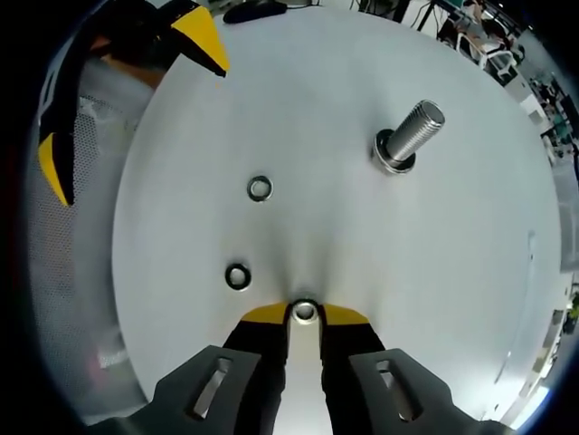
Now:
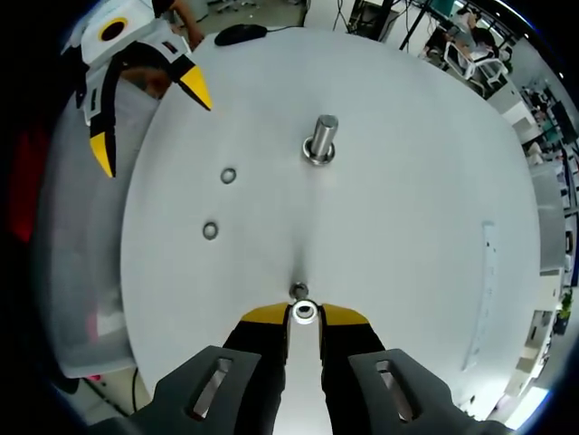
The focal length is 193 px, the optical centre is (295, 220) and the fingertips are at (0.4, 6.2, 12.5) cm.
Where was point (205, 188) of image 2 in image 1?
[226, 198]
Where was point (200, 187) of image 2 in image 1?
[219, 196]
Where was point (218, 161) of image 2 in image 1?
[243, 165]
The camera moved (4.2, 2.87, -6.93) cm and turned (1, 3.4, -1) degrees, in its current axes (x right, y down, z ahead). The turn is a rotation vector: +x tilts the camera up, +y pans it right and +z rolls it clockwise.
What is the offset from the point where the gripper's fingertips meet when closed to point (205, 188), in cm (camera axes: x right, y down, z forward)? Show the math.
In image 1: (226, 198)
Lens distortion: too large to triangulate
Depth by eye ≈ 19.9 cm
Right of the camera ≈ -10.2 cm
Down from the camera ≈ -3.6 cm
Offset = (right, down, depth) − fingertips = (-10.2, -3.6, 19.9) − (0.4, 6.2, 12.5) = (-10.6, -9.8, 7.4) cm
Between the fingers? no
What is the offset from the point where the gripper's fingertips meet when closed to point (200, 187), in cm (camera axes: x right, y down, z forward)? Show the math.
In image 1: (219, 196)
Lens distortion: too large to triangulate
Depth by eye ≈ 19.9 cm
Right of the camera ≈ -10.9 cm
Down from the camera ≈ -3.9 cm
Offset = (right, down, depth) − fingertips = (-10.9, -3.9, 19.9) − (0.4, 6.2, 12.5) = (-11.3, -10.1, 7.4) cm
Between the fingers? no
